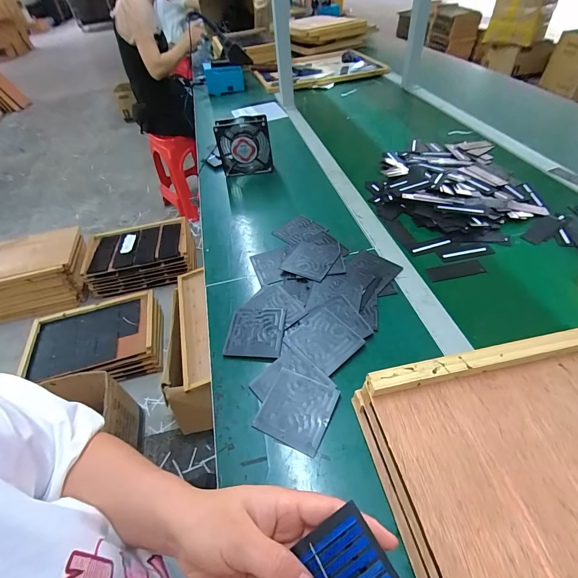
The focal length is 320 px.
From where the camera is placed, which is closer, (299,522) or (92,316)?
(299,522)

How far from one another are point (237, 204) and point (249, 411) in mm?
498

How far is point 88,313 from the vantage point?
1.290 m

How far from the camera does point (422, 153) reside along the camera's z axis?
2.581ft

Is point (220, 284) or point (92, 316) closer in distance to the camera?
point (220, 284)

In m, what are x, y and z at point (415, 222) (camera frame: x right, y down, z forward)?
(0.240, -0.126, 0.607)

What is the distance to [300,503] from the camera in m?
0.229

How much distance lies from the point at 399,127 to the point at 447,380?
917 millimetres

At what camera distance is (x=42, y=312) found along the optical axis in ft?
4.666

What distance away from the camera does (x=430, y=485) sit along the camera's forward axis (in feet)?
0.902

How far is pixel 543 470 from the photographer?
28.0 cm

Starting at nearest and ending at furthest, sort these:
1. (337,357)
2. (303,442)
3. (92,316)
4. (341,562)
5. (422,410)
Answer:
1. (341,562)
2. (422,410)
3. (303,442)
4. (337,357)
5. (92,316)

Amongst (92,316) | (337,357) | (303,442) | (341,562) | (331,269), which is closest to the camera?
(341,562)

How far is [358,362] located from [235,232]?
14.27 inches

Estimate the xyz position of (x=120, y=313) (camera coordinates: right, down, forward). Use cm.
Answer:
(-67.7, 9.9, 128.9)

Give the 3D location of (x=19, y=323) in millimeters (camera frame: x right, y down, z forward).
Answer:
(-1165, 147, 1387)

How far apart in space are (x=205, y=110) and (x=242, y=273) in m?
0.958

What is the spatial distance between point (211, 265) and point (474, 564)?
1.642 feet

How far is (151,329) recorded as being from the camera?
126.6cm

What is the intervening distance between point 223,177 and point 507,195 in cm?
63.1

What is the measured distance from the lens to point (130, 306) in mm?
1306

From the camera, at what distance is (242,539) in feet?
0.695

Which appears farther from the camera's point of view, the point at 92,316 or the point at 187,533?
the point at 92,316
